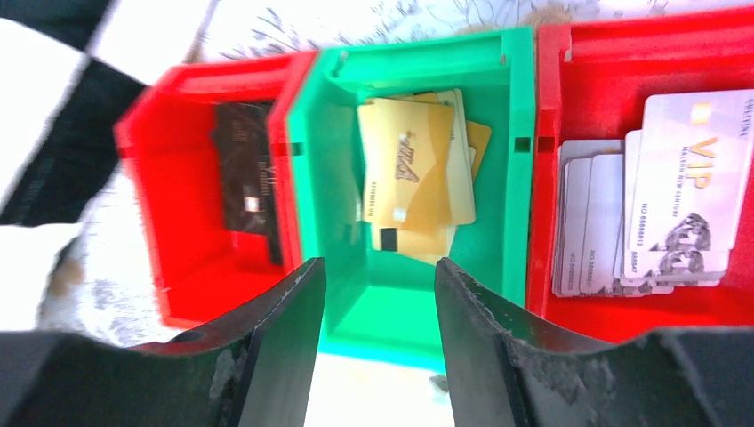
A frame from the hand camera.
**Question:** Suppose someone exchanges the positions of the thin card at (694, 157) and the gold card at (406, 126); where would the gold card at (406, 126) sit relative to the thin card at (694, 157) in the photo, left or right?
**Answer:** Right

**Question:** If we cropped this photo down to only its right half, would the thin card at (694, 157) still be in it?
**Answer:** Yes

